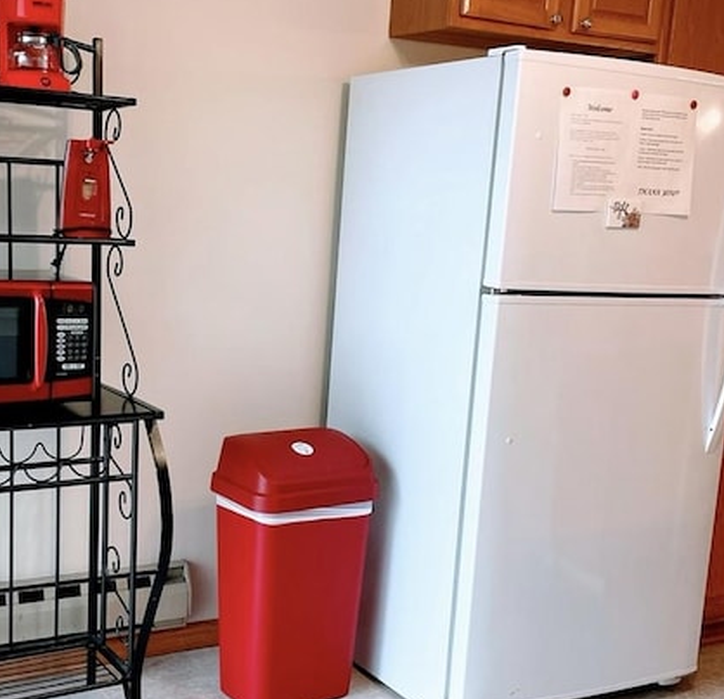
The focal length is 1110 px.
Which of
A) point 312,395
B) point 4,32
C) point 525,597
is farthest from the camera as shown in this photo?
point 312,395

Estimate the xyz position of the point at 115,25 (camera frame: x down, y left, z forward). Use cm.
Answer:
(-83, 64, 287)

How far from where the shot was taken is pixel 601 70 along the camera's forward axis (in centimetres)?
271

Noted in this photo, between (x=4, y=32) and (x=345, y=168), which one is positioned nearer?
(x=4, y=32)

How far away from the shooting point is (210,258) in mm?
3123

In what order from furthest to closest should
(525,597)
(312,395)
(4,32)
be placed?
1. (312,395)
2. (525,597)
3. (4,32)

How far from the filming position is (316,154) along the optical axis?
129 inches

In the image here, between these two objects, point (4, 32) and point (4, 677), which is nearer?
point (4, 32)

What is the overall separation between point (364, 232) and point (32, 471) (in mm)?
1137

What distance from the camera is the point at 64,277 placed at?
9.52 ft

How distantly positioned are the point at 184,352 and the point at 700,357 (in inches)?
55.3

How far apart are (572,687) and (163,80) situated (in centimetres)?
196

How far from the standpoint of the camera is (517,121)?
2.63m

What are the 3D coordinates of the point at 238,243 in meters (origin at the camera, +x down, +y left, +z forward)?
(-0.30, 0.35, 3.17)

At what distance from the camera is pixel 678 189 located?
9.47ft

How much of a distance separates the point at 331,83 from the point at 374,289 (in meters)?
0.63

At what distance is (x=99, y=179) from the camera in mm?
2544

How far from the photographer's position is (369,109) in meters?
3.14

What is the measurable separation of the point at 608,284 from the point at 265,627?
1.23 meters

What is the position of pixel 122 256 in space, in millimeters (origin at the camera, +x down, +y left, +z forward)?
(-248, 641, 2953)

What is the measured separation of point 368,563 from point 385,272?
82 cm

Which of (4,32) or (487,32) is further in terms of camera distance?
(487,32)

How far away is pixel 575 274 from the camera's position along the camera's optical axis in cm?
277
